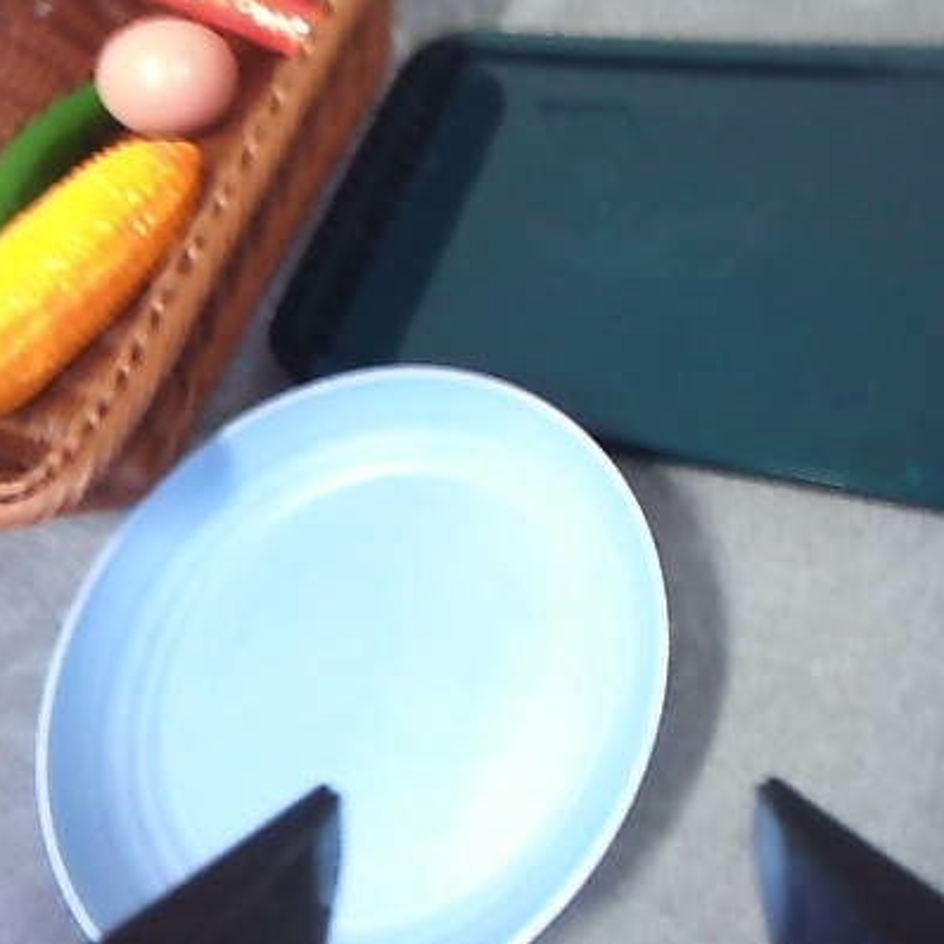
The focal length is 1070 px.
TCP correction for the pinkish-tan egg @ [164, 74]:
Left 15.0 cm, then up 9.7 cm
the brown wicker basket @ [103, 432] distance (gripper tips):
26.0 cm
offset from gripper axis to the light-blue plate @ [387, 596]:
Left 5.1 cm, then down 6.4 cm
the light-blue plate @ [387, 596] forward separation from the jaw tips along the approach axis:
21.3 cm
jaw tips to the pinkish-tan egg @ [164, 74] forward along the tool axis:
35.9 cm
